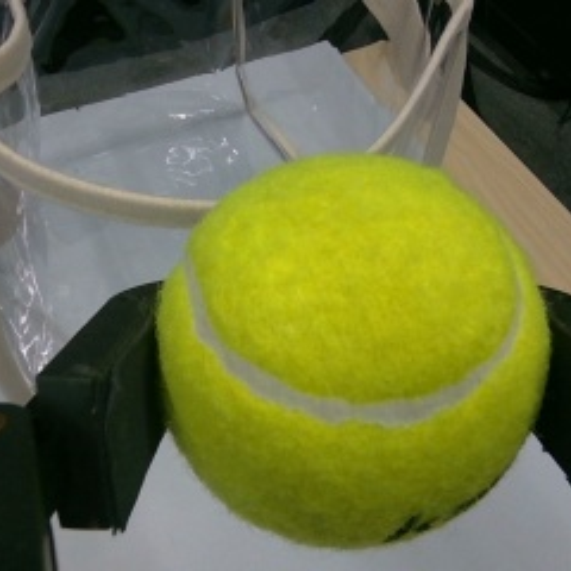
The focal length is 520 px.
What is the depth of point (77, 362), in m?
0.069
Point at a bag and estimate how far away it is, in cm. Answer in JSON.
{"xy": [84, 113], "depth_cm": 42.4}
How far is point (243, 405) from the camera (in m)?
0.069
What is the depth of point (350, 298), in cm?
6.8
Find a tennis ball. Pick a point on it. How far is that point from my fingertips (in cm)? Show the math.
Where the fingertips would meet: pixel (337, 315), depth ≈ 11.2 cm
Tennis ball: pixel (355, 339), depth ≈ 6.7 cm
Forward = object depth − fingertip depth = 6.7 − 11.2 = -4.5 cm
Right of the fingertips ≈ -0.1 cm
Down from the fingertips ≈ 0.0 cm
Distance = √(forward² + right² + down²) = √((-4.5)² + (-0.1)² + 0.0²) = 4.5 cm
